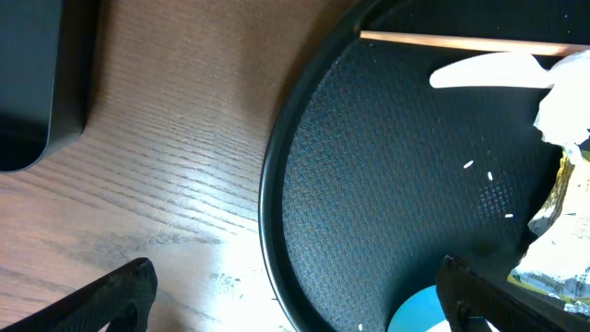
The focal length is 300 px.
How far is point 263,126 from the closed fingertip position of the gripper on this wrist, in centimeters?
13.0

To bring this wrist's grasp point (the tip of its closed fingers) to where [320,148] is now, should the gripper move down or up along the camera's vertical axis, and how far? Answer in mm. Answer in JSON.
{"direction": "up", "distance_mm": 47}

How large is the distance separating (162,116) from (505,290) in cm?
20.2

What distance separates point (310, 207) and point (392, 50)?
12.2cm

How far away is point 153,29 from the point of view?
7.37 inches

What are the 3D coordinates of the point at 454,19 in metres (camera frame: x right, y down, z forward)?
(0.103, -0.097, 0.196)

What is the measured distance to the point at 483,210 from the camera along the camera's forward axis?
0.768 feet

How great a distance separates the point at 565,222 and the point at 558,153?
0.175 feet

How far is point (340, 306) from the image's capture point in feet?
0.801

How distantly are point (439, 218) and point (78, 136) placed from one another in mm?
264

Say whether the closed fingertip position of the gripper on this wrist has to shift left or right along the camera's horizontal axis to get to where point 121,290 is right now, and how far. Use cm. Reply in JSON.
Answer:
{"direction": "left", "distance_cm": 4.5}

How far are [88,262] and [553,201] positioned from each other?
0.347 metres

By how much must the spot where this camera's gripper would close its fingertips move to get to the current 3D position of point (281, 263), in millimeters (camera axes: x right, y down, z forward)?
(-11, 38, 127)

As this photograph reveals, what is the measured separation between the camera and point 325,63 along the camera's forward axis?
19.1 cm

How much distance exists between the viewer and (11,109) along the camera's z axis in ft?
0.622

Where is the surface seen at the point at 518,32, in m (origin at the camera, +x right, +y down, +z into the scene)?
(0.150, -0.091, 0.201)

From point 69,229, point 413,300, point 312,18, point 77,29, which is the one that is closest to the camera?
point 77,29

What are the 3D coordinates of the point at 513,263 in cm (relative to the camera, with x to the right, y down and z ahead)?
(18.2, 8.1, 24.9)

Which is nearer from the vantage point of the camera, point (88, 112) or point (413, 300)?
point (88, 112)

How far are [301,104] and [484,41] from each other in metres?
0.129

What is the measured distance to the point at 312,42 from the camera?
197 millimetres

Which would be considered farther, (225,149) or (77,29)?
(225,149)

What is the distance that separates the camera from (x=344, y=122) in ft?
0.681

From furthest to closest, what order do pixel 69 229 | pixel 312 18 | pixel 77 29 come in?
pixel 69 229 > pixel 312 18 > pixel 77 29

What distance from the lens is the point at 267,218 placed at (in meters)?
0.205

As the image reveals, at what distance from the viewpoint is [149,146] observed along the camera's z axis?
205 millimetres

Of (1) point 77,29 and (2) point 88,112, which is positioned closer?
(1) point 77,29
